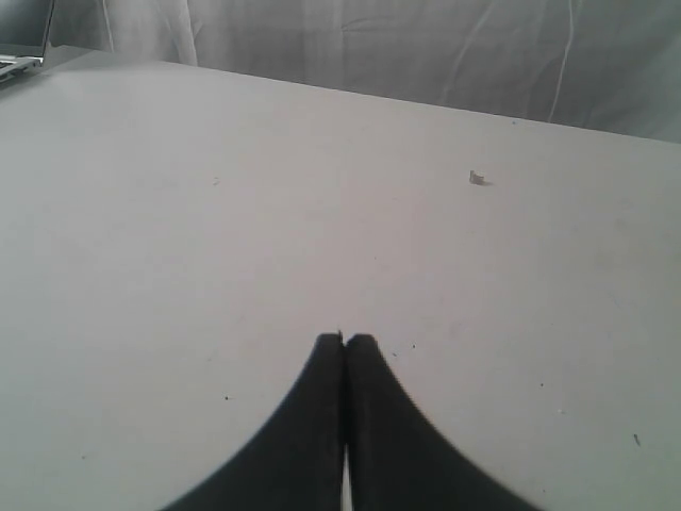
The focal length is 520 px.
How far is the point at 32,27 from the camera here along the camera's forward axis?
64.6 cm

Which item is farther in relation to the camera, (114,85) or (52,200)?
(114,85)

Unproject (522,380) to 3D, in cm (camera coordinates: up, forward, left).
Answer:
(-8.6, 30.6, -10.7)

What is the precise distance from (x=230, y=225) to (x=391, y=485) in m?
0.369

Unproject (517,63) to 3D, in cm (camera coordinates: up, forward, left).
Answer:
(21.1, 66.0, -22.4)

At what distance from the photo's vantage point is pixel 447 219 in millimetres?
442

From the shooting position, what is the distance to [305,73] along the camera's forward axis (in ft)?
2.427

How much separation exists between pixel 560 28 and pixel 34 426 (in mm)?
647

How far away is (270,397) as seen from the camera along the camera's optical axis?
28.4cm

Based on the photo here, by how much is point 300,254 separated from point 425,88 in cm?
40.5

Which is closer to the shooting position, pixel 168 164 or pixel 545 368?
pixel 545 368

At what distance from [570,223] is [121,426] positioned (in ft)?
1.225

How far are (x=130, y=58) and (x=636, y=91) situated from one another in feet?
2.240

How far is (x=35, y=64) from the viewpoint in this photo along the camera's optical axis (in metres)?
0.654

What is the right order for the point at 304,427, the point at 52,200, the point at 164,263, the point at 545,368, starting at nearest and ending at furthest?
the point at 304,427 → the point at 545,368 → the point at 164,263 → the point at 52,200

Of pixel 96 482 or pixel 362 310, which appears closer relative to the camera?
pixel 96 482

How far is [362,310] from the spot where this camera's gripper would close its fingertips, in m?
0.227

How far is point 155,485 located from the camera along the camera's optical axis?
0.240 m

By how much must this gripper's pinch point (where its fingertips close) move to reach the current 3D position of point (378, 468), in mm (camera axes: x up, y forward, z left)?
(1, -51, -3)

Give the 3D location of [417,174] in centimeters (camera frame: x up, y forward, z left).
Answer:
(5.6, 50.5, -7.6)

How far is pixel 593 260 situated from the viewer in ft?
1.339

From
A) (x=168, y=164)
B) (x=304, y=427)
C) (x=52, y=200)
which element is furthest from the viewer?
(x=168, y=164)

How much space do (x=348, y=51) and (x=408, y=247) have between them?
0.397 m

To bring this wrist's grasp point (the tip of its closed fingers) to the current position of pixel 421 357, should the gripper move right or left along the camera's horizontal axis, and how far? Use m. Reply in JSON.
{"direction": "right", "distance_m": 0.048}

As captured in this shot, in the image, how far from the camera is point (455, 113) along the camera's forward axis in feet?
2.091

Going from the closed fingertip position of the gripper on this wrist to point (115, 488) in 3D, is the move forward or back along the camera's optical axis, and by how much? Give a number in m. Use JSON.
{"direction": "forward", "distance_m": 0.119}

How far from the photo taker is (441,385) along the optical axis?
0.298 metres
